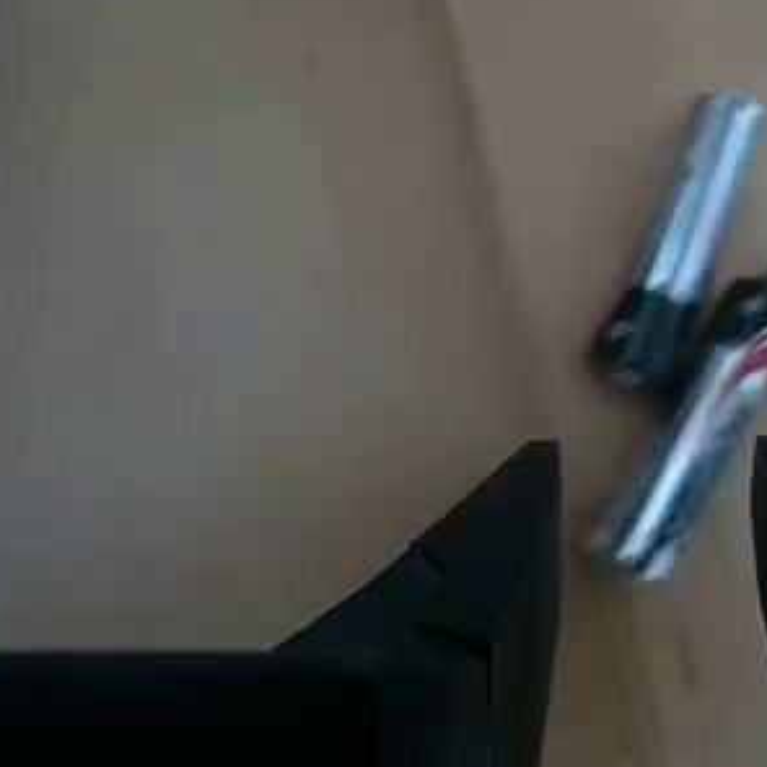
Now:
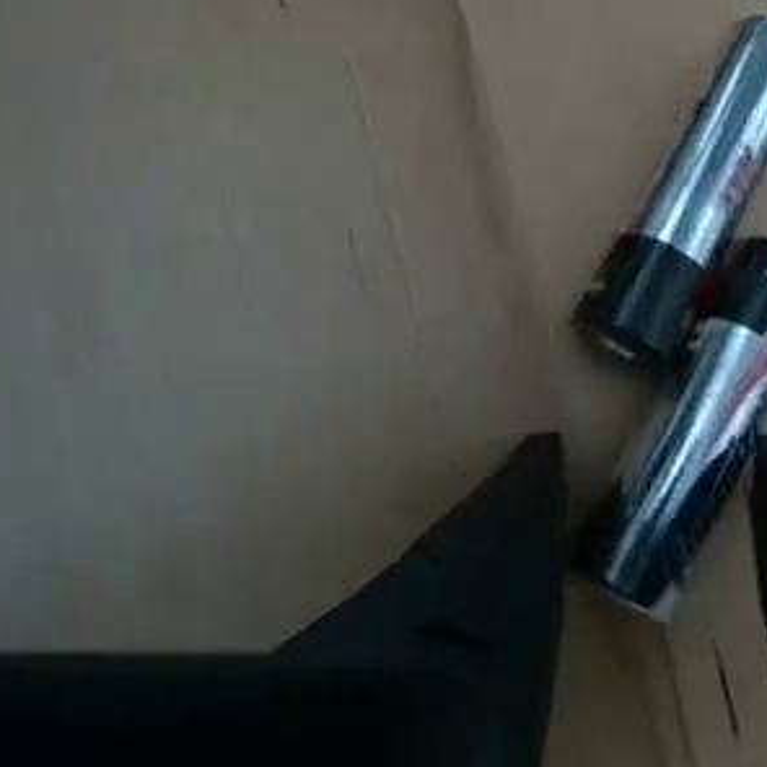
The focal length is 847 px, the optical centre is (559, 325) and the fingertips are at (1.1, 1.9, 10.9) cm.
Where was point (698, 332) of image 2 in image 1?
[691, 361]
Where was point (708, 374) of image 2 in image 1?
[692, 390]
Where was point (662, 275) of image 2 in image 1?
[659, 319]
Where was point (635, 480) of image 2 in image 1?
[635, 476]
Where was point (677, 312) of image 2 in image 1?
[671, 346]
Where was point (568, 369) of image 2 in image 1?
[572, 389]
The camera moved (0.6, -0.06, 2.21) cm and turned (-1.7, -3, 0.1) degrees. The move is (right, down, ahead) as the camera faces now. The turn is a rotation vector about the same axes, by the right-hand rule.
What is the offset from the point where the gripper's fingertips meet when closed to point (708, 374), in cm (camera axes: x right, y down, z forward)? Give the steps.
Same point in image 1: (692, 390)
Lens distortion: too large to triangulate
Depth ≈ 10.5 cm
Right of the camera = (x − centre x) × depth / focal length = (708 − 559) × 10.5 / 847 = 1.8 cm
Down from the camera = (y − centre y) × depth / focal length = (374 − 325) × 10.5 / 847 = 0.6 cm
Offset = (right, down, depth) − fingertips = (1.8, 0.6, 10.5) − (1.1, 1.9, 10.9) = (0.7, -1.3, -0.4) cm
Between the fingers? maybe
